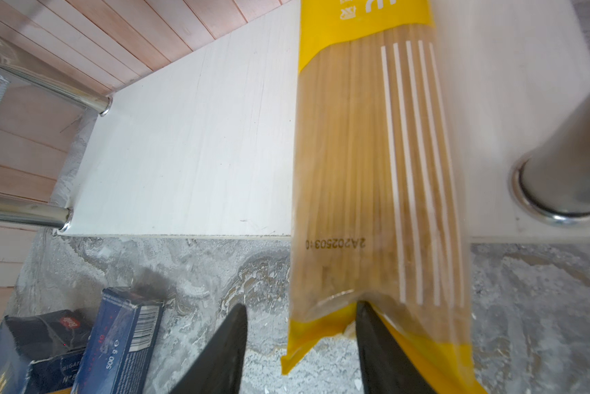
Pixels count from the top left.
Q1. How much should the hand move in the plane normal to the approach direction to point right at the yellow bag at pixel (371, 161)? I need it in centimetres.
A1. right: 3.2 cm; up: 5.1 cm

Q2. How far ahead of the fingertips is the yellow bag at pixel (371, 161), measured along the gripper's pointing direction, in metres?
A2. 0.031 m

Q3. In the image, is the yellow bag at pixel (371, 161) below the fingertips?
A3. no

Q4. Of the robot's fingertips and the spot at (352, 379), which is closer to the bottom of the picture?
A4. the spot at (352, 379)

